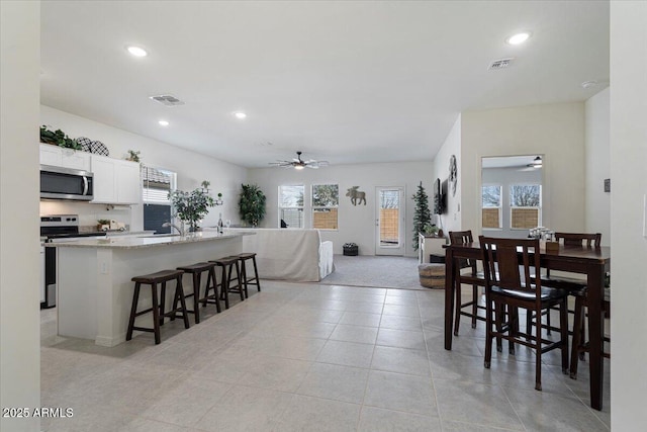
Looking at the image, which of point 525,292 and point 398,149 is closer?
point 525,292

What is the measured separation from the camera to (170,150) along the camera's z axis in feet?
21.3

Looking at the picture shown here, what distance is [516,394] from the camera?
76.2 inches

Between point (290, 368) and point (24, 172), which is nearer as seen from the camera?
point (24, 172)

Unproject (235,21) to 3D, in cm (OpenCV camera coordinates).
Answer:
(-72, -157, 240)

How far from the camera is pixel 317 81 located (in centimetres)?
344

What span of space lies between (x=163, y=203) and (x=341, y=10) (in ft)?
18.1

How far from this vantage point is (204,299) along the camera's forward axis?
3480 mm

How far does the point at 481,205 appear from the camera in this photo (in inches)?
173

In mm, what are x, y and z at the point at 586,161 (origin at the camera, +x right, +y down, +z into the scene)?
(3572, -740, 4008)

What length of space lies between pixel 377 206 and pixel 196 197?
591cm

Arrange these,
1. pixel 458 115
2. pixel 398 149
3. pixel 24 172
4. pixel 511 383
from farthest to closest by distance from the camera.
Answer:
pixel 398 149 > pixel 458 115 > pixel 511 383 > pixel 24 172

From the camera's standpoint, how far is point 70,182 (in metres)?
4.24

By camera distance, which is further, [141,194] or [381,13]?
[141,194]

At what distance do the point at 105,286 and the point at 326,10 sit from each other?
300 cm

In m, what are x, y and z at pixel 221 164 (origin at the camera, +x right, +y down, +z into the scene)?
(-2.86, -1.45, 8.33)

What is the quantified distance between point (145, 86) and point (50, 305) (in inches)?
121

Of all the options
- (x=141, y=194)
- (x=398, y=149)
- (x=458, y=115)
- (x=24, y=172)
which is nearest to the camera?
(x=24, y=172)

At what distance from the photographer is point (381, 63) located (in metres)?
3.02

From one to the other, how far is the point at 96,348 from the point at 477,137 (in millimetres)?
5216

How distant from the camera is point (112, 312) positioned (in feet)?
8.76

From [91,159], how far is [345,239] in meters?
6.37

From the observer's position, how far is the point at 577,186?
4.09m
